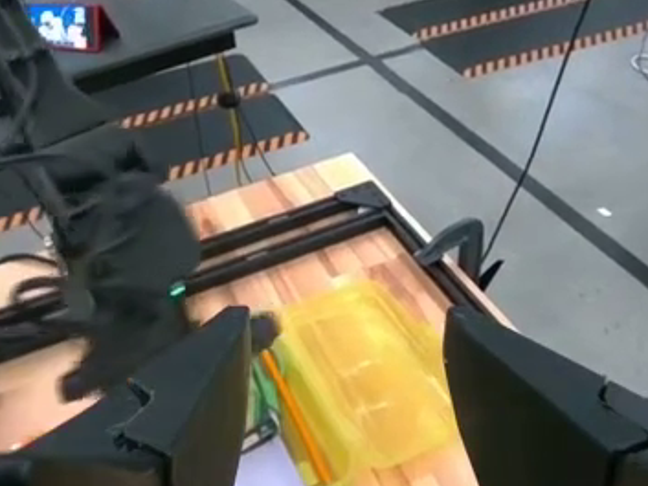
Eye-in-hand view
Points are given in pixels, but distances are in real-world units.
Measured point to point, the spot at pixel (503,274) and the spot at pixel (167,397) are 1977 millimetres apart.
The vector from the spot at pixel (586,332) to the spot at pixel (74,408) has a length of 1529 millimetres.
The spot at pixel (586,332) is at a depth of 1762 millimetres.
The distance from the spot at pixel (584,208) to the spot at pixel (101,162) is 2055 millimetres.
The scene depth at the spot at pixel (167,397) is 70 millimetres.
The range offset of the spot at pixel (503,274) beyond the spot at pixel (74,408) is 1321 millimetres.
